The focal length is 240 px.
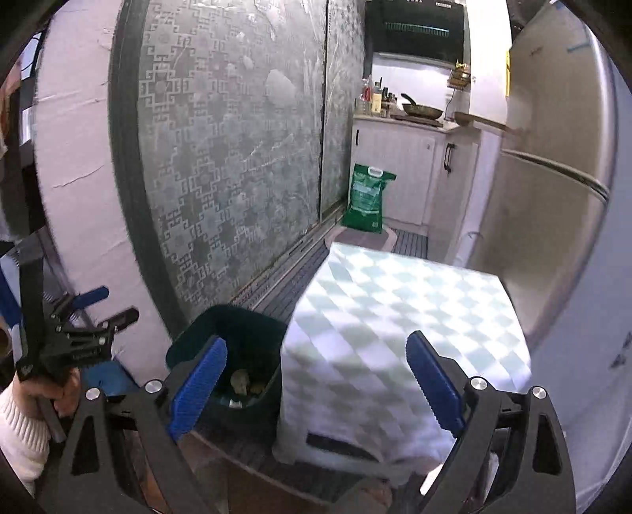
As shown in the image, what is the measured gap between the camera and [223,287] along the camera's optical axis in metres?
0.703

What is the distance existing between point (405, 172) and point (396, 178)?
0.238 feet

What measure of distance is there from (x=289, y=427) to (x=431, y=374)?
1.171 feet

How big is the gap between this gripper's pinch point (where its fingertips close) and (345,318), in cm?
14.6

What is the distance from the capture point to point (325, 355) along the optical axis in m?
0.246

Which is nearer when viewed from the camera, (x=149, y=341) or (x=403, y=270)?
(x=403, y=270)

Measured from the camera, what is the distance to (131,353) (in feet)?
1.208

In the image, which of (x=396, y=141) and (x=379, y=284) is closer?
(x=379, y=284)

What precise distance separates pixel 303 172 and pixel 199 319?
754 millimetres

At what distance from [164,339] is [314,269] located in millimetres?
798

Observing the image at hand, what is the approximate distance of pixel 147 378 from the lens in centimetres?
41.4

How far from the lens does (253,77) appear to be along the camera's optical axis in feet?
1.696

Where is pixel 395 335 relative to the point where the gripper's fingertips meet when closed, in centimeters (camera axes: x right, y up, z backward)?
(8.5, -3.8, -11.9)

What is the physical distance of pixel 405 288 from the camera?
1.107 feet

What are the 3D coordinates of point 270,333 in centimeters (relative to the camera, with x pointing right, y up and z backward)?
(-10.3, -14.8, -51.8)

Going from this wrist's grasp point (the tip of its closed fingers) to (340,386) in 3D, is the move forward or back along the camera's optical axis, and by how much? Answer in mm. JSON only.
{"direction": "forward", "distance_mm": 115}

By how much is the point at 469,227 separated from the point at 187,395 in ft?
2.415

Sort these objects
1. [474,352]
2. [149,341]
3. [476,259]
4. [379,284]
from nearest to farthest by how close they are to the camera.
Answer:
[474,352] → [379,284] → [149,341] → [476,259]

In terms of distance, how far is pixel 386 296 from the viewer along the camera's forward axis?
32.5 centimetres

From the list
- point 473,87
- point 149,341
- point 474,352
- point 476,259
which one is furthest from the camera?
point 473,87

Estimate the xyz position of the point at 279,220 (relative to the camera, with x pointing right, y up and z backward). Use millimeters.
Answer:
(-145, 177, -914)

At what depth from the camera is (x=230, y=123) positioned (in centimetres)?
52.3

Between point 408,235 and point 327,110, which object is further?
point 408,235

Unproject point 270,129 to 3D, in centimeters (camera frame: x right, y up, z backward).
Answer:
(-15.0, 44.4, -68.5)

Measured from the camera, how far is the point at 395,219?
1579mm

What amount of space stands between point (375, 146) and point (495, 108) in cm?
85.2

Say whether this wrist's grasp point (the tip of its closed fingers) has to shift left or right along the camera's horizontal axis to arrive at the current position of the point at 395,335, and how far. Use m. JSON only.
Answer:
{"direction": "right", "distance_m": 0.085}
